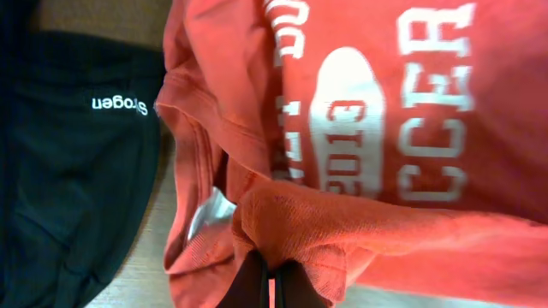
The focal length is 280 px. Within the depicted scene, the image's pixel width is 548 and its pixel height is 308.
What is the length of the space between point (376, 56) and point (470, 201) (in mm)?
119

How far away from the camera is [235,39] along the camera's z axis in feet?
0.56

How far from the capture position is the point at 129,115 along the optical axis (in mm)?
198

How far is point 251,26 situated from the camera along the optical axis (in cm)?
17.5

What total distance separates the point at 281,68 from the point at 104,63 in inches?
4.98

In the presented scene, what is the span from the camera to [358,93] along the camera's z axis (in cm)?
18.7

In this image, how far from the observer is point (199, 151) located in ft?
0.61

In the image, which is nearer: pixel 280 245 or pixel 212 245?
pixel 280 245

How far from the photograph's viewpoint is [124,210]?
0.20 m

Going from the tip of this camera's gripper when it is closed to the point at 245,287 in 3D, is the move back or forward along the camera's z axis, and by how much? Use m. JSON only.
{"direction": "back", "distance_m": 0.033}

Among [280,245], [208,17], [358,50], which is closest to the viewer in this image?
[280,245]

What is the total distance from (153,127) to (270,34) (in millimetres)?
105

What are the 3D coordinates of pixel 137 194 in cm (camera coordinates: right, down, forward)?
(-10.1, 2.9, 20.4)

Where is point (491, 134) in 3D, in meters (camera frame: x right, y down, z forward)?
(0.151, -0.014, 0.192)

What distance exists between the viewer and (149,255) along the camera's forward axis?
0.21 meters

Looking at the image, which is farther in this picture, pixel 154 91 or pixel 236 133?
pixel 154 91

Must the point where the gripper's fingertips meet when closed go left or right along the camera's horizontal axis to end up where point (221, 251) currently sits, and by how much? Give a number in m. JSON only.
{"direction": "left", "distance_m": 0.034}

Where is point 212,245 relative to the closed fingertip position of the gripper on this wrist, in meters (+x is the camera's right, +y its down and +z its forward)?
(-0.040, 0.027, 0.088)

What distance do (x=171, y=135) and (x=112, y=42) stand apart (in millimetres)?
79

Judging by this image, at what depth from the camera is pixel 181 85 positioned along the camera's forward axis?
17.9 cm

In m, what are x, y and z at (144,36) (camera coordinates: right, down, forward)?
(-0.096, -0.087, 0.202)

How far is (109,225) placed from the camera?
20.0 centimetres

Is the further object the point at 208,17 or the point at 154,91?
the point at 154,91

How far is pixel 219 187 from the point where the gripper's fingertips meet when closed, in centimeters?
10.1

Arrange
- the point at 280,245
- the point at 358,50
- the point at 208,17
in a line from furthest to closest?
the point at 358,50, the point at 208,17, the point at 280,245

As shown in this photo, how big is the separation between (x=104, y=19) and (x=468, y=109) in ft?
0.88

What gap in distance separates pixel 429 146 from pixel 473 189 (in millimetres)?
43
